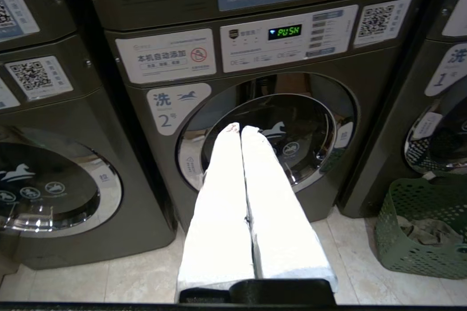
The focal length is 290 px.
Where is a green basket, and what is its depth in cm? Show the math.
Position in the image: (460, 204)
Endpoints: (436, 184), (436, 276)
Apparent span = 276 − 184 = 92 px
Real span ≈ 35.4 cm
Distance = focal length × real span / apparent span = 290 × 35.4 / 92 = 111.6 cm
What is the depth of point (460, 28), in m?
0.64
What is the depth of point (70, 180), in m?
0.88
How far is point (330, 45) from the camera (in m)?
0.64
